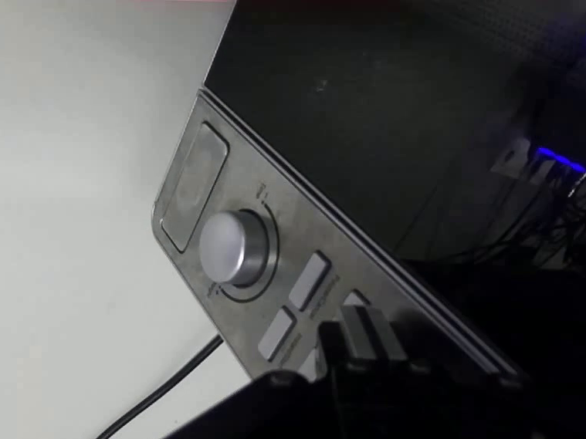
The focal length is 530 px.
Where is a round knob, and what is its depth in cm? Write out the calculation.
Pixel: (233, 247)
Edges: (235, 211), (235, 286)
Size in pixels = 286 − 211 = 75 px
Physical size ≈ 3.0 cm
Distance from the camera = focal length × physical size ÷ size in pixels = 530 × 3.0 ÷ 75 = 21.2 cm
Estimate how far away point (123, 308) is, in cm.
33.9
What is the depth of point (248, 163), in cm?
22.2
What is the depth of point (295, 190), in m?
0.202
